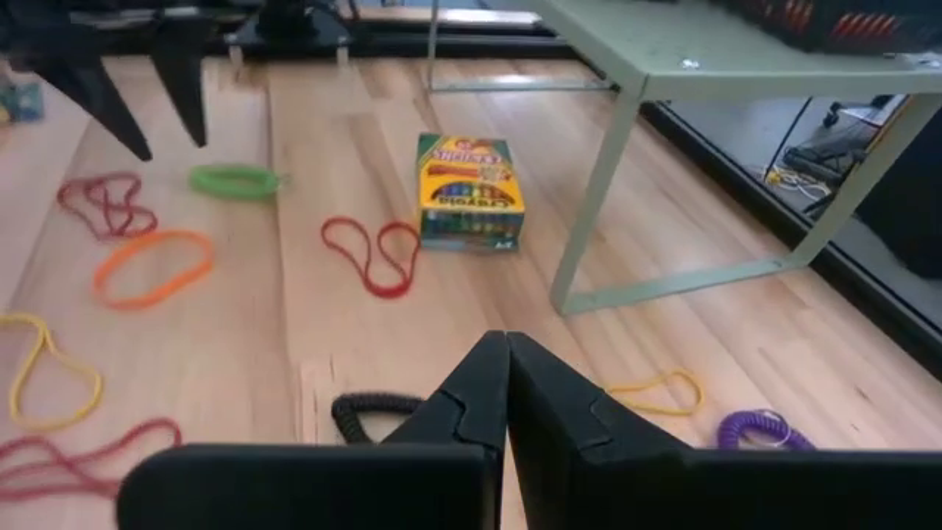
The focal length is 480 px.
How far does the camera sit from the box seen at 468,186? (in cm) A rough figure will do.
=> 34
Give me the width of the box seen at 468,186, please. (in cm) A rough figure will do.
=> 7
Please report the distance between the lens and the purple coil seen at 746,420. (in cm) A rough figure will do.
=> 25
